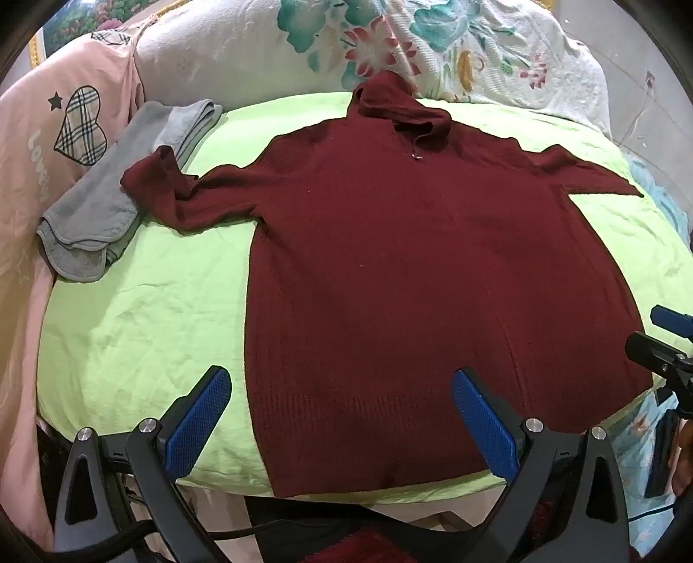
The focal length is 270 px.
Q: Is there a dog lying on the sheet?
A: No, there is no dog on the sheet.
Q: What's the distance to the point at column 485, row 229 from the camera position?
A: 0.274 m or so.
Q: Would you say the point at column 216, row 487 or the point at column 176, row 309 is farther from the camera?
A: Farther: the point at column 176, row 309
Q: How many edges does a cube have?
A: Twelve edges
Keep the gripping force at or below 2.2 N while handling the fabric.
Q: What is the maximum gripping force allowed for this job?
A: 2.2 N
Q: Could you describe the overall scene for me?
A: A dark red knitted garment with a high collar is spread out on a light green sheet, with a folded grey cloth to its left. Pink fabric hangs along the left side and a white floral cloth lies across the back. Black gripper parts with blue pads reach in from the bottom and right edges.
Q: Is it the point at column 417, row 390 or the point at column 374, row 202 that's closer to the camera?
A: Should be the point at column 417, row 390.
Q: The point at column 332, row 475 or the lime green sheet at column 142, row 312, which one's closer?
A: That would be the point at column 332, row 475.
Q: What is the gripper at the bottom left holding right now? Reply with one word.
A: Nothing
